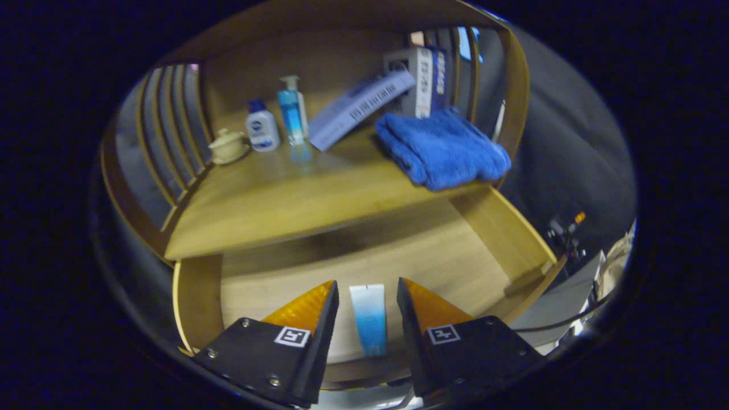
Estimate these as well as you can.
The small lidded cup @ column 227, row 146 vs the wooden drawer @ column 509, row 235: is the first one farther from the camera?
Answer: Yes
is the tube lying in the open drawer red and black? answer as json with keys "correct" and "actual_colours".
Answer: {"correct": false, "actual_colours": ["white", "blue"]}
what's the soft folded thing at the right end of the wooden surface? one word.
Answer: towel
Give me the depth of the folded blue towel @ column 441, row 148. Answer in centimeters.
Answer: Around 20.4 cm
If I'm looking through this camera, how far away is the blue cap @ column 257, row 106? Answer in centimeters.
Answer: Around 26.0 cm
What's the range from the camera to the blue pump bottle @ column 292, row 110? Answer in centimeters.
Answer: Around 30.7 cm
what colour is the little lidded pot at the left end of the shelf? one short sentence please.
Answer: the little pot is cream coloured.
